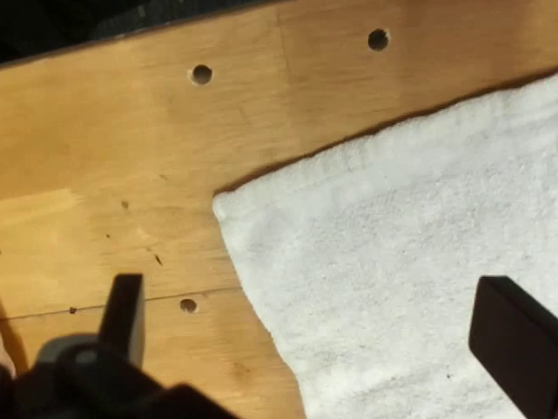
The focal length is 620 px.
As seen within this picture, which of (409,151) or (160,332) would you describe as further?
(160,332)

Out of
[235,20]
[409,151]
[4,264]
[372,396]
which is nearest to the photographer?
[235,20]

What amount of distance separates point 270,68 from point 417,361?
0.603 feet

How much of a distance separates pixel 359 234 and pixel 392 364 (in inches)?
3.38

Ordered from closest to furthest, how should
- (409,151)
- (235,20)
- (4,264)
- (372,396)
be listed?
(235,20) → (409,151) → (4,264) → (372,396)

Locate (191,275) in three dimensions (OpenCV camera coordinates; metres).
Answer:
(-0.048, 0.037, 0.337)

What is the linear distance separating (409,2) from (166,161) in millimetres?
133

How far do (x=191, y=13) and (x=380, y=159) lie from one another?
82.7 cm

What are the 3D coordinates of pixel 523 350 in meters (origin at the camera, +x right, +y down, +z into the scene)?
(0.054, 0.031, 0.146)

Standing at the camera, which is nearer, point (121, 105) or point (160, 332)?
point (121, 105)

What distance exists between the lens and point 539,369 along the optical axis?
140 mm

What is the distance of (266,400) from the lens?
0.38 meters

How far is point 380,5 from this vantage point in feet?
0.90

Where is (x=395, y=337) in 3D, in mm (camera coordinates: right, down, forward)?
(63, 70, 349)

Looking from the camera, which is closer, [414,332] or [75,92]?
[75,92]

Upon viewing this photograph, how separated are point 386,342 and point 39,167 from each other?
211 millimetres

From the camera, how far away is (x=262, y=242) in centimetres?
32.4

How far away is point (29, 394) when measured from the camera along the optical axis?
0.11 meters

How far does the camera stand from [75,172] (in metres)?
0.31

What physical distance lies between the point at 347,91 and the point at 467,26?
5.6 centimetres

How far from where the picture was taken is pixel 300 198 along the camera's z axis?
0.31 meters

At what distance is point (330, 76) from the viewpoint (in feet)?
0.94

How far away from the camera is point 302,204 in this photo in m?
0.32
